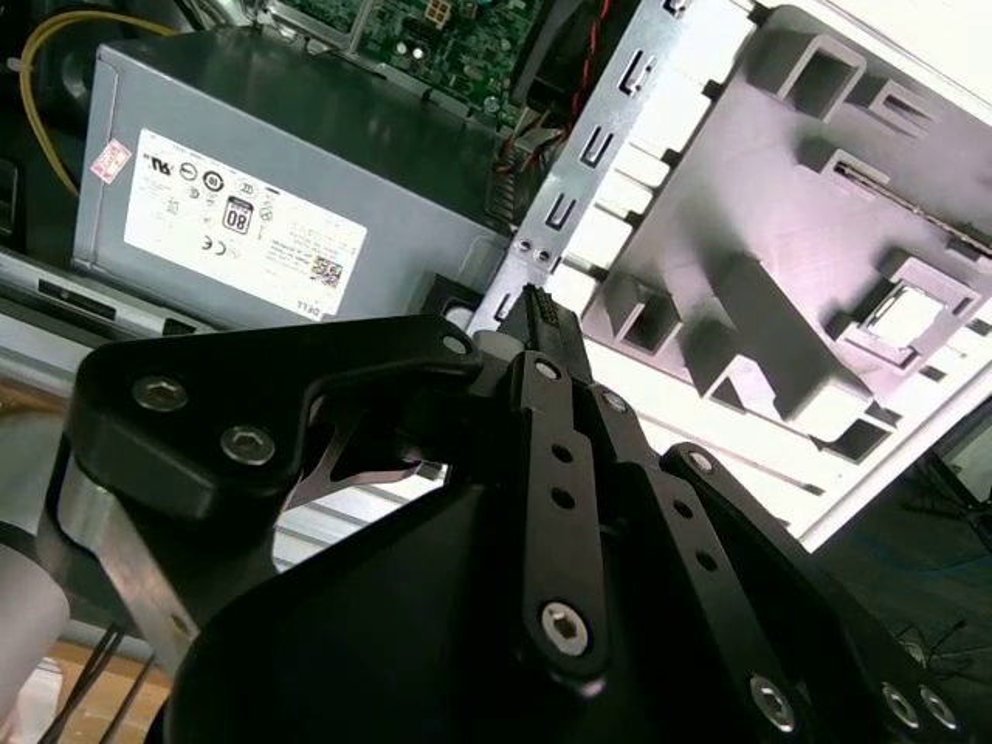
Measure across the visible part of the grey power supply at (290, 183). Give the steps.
Physical size ≈ 13.4 cm
Endpoints: (86, 159), (485, 207)
Size in pixels = √((485 − 86)² + (207 − 159)²) = 402 px
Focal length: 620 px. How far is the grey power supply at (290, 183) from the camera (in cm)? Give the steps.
Depth = focal length × physical size ÷ size in pixels = 620 × 13.4 ÷ 402 = 20.7 cm
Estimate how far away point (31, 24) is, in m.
0.313
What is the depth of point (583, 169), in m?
0.184
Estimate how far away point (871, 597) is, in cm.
179.3
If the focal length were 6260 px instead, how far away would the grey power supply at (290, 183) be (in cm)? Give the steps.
Depth = focal length × physical size ÷ size in pixels = 6260 × 13.4 ÷ 402 = 208.7 cm
